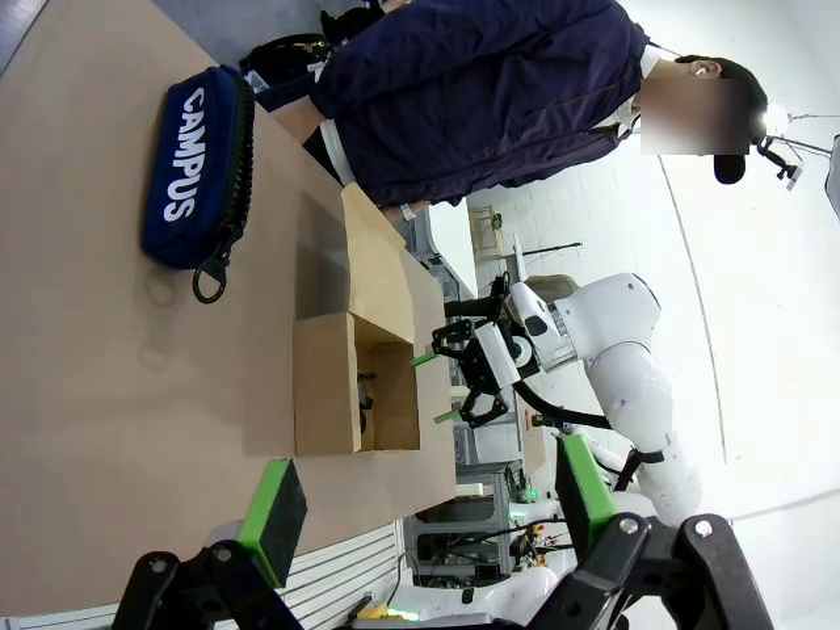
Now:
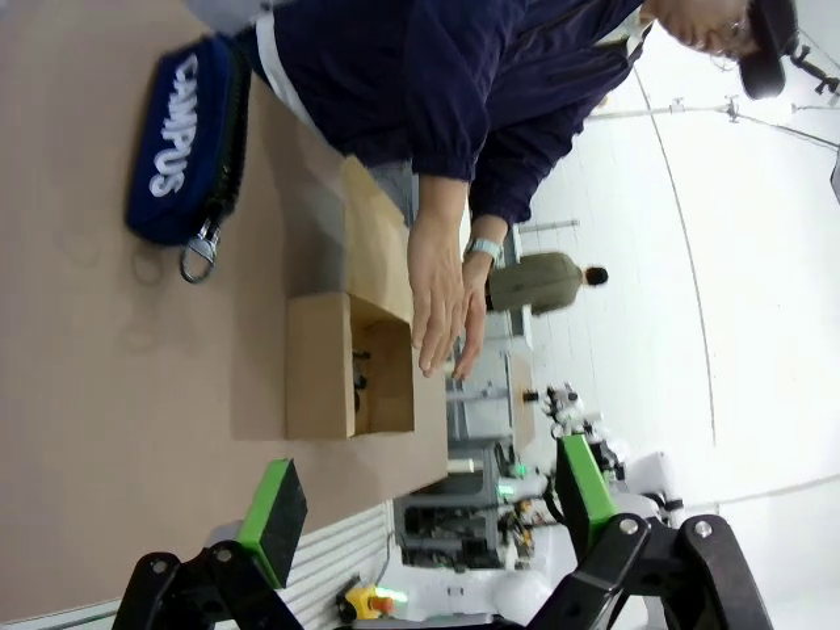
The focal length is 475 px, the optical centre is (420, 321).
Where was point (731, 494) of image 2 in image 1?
[744, 509]
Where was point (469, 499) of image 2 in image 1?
[480, 525]
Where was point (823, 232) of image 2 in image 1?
[825, 241]
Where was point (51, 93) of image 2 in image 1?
[68, 124]
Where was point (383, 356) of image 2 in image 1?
[388, 377]
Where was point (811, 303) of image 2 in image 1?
[816, 313]
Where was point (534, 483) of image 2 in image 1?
[546, 507]
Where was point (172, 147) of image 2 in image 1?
[182, 175]
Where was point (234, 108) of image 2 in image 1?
[240, 138]
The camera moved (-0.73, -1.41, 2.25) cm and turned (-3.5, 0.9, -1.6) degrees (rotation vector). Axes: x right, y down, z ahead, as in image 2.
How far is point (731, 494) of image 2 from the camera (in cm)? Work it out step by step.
Match in image 1: (744, 509)
Lens distortion: too large to triangulate
Depth: about 340.7 cm
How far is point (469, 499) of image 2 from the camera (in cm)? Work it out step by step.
Match in image 1: (480, 525)
Lens distortion: too large to triangulate
Depth: about 256.7 cm
